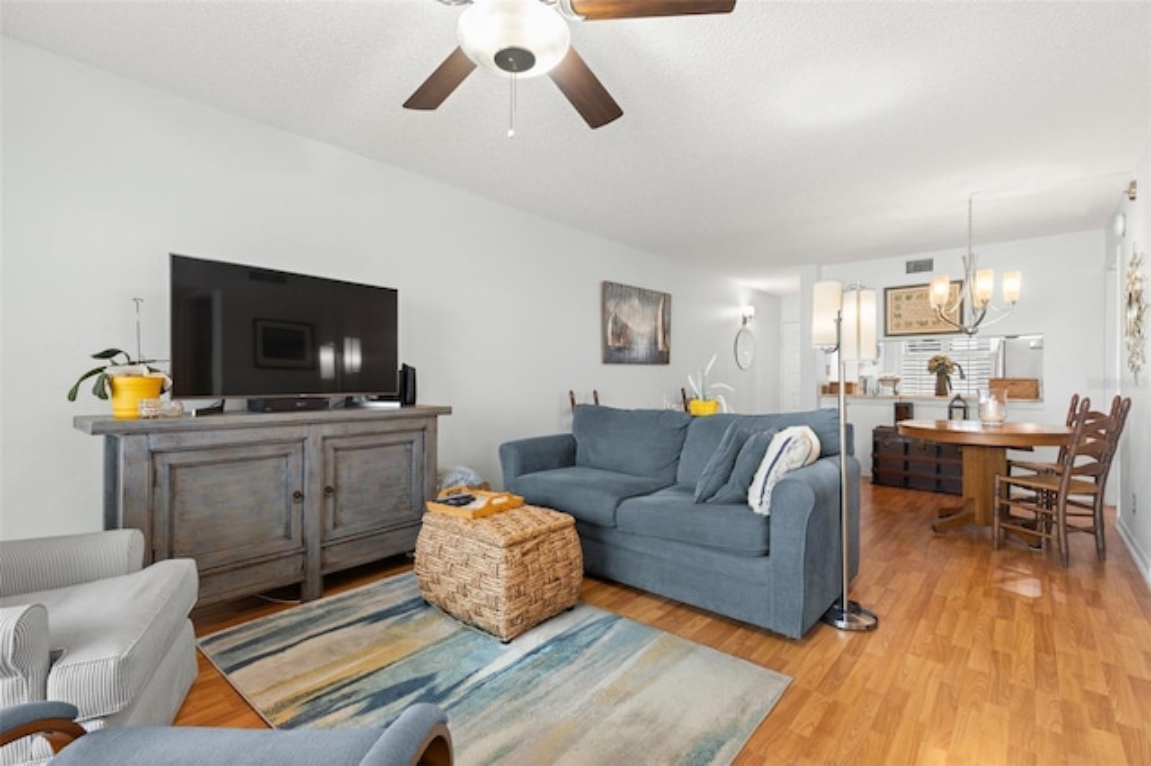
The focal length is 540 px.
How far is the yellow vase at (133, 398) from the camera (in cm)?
228.1
